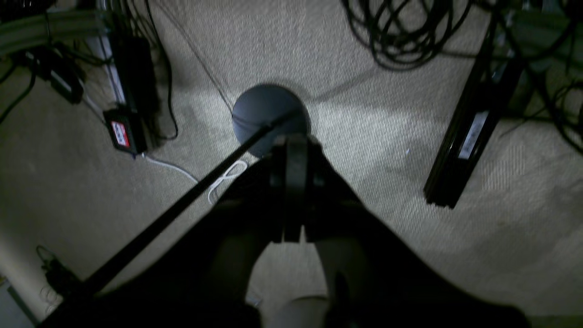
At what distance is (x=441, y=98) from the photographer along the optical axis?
8.41 inches

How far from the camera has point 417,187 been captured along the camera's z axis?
0.259 metres

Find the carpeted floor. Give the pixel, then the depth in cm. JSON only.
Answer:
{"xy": [410, 114], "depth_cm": 22.8}

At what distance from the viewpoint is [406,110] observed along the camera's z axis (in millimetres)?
227

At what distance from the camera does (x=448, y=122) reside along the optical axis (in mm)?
221

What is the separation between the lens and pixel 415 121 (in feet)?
0.754

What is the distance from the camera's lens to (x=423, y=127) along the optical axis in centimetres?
23.0

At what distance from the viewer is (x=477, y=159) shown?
0.724 ft

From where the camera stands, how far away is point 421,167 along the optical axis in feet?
0.814
